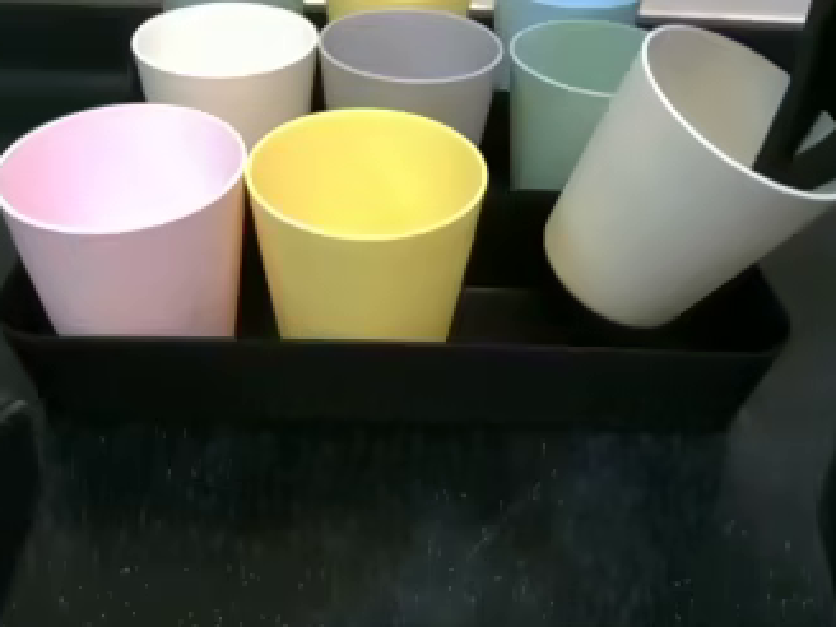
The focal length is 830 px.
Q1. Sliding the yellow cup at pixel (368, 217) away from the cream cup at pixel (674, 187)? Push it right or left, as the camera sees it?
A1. left

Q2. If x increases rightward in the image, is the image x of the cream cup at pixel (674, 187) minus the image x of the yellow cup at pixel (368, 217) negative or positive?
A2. positive

